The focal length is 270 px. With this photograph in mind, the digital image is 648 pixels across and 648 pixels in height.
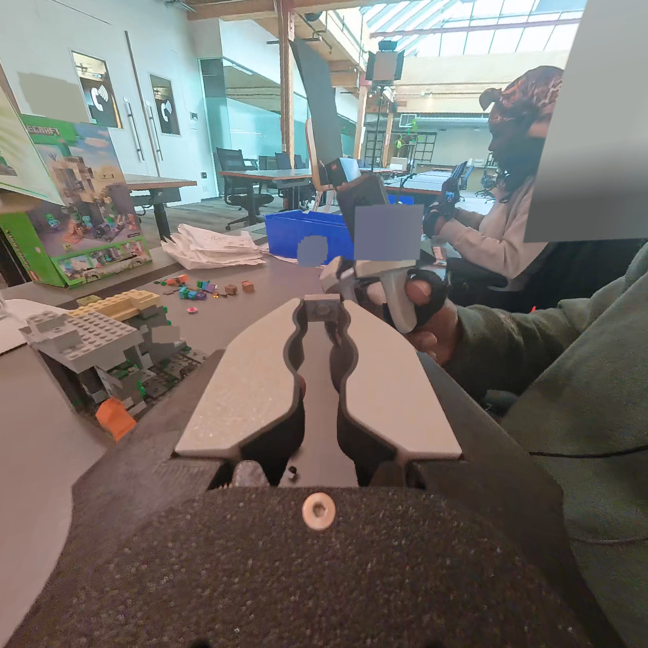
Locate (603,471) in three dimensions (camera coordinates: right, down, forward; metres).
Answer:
(0.156, 0.082, 0.152)

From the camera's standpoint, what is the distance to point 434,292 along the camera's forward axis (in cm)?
18.2

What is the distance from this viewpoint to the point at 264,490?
2.04 inches

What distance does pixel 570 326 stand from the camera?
0.962 ft

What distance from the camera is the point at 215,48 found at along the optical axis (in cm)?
475.5

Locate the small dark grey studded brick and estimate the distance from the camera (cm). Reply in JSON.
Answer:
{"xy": [322, 311], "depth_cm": 12.8}

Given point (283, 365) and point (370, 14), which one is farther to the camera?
point (370, 14)

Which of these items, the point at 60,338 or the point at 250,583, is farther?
the point at 60,338

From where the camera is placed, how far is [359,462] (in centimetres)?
7.4

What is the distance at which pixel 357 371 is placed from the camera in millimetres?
85

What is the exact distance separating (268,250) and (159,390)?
0.555 metres

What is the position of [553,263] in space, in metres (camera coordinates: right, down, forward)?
(0.708, -0.188, 0.839)

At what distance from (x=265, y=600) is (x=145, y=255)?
2.453 feet

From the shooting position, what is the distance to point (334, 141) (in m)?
1.129

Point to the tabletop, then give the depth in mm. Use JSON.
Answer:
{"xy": [42, 452], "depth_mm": 236}

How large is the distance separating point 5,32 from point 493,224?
17.535 ft

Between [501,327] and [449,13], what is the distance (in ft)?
22.608

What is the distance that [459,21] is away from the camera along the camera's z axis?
4.530m

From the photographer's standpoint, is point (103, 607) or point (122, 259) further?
point (122, 259)
